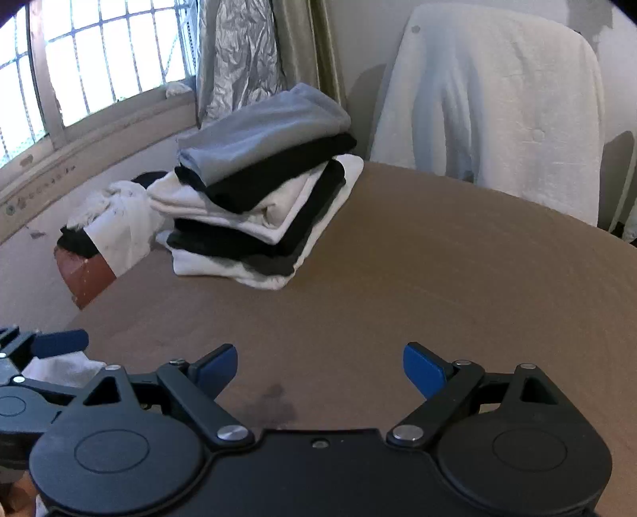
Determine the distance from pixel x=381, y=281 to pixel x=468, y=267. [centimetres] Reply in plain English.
Measured point to point, pixel x=381, y=281 and pixel x=468, y=267 are 16.0 cm apart.
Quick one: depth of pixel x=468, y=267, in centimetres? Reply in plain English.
The distance from the camera to pixel x=468, y=267 comes out to 46.7 cm.
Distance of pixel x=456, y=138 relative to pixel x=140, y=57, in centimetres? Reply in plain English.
The real-world distance between pixel x=140, y=57 and pixel x=456, y=138 is approximately 123.4 cm.
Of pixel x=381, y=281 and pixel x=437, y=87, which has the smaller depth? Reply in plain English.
Of pixel x=381, y=281 and pixel x=437, y=87, the one in front from the camera's view is pixel x=381, y=281.
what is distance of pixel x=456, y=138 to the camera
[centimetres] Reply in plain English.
The camera is separated from pixel x=456, y=138 by 76.2 cm.
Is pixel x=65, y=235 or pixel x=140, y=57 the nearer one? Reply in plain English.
Between pixel x=65, y=235 and pixel x=140, y=57, the one that comes first in depth is pixel x=65, y=235.
